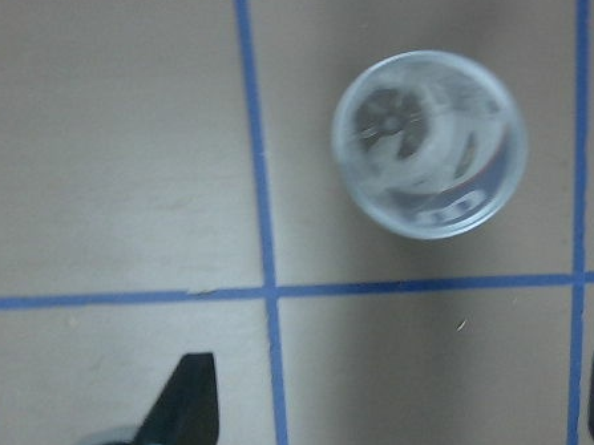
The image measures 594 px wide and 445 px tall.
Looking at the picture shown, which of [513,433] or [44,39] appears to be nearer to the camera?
[44,39]

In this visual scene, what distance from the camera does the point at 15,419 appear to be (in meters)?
0.53

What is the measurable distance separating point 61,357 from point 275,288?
0.589ft

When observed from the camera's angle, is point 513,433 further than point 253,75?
Yes

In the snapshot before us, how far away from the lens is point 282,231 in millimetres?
478

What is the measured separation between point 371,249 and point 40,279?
256 mm

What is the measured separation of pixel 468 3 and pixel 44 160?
33.1cm

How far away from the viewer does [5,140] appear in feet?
1.57

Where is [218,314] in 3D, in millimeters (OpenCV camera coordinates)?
(-61, 72, 497)

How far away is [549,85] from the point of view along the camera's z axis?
1.445ft

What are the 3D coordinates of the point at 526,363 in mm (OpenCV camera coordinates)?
(185, 114, 488)

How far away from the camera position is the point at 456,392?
1.631ft

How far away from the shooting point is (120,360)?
1.676 ft

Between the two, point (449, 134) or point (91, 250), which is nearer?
point (449, 134)

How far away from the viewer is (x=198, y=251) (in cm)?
48.7

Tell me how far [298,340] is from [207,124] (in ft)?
0.60

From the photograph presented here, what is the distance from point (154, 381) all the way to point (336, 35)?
1.004 ft

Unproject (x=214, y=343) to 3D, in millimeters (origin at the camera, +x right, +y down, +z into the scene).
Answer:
(-64, 96, 502)

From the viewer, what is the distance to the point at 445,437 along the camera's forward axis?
0.51 m

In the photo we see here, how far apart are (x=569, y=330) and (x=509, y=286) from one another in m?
0.06

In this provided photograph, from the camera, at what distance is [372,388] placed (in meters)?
0.50
